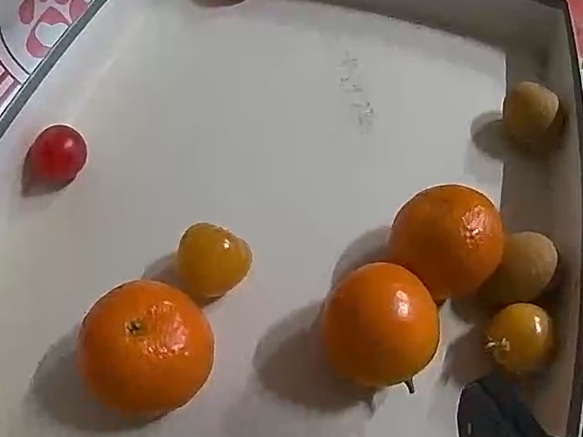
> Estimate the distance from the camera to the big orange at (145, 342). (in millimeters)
147 millimetres
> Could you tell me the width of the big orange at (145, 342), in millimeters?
39 millimetres
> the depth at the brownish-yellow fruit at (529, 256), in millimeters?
163 millimetres
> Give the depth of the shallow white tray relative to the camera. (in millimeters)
230 millimetres
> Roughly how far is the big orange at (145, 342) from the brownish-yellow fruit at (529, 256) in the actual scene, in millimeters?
123 millimetres
